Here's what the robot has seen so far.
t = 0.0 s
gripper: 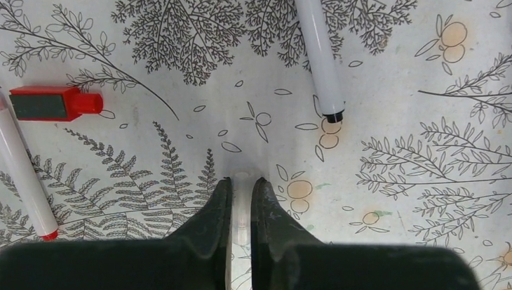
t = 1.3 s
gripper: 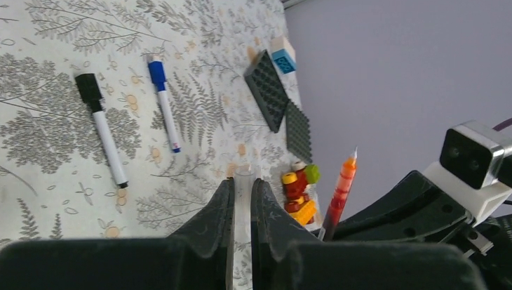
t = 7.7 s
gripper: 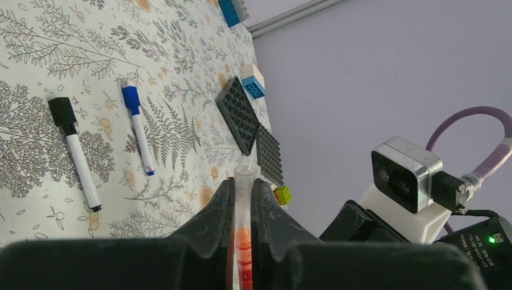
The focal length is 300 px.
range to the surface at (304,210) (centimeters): 80.7
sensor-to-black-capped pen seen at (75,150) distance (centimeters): 25.8
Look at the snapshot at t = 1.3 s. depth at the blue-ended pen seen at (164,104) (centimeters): 33.6
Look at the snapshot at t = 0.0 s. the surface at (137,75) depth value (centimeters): 13.1
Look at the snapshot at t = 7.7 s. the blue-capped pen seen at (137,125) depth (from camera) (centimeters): 33.9
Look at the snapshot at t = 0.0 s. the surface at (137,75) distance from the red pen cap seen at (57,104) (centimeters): 3.4
